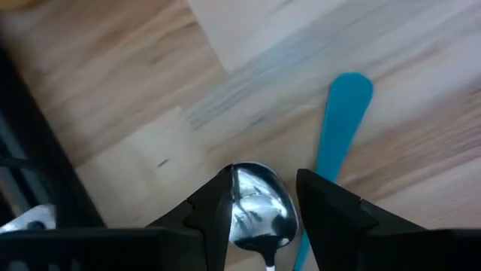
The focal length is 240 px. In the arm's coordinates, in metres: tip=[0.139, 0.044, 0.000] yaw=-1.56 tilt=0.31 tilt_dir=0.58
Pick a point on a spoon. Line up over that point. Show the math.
Spoon: pixel (257, 209)
Going straight down, the gripper lands at: (266, 177)
Gap right in the picture ≈ -0.004 m
Gap up in the picture ≈ -0.014 m
Picture right, in the arm's axes = (cos(yaw), sin(yaw)) = (cos(-1.56), sin(-1.56)) = (0.011, -1.000)
Picture up, in the arm's axes = (-sin(yaw), cos(yaw)) = (1.000, 0.011)
Move = gap right · picture right + gap up · picture up = -0.004 · (0.011, -1.000) + (-0.014) · (1.000, 0.011) = (-0.014, 0.004) m
Target = tip + move = (0.139, 0.044) + (-0.014, 0.004) = (0.125, 0.048) m
Distance to move = √((-0.014)² + 0.004²) = 0.015 m
Lined up already (within 0.02 m)? 0.015 < 0.02, so yes
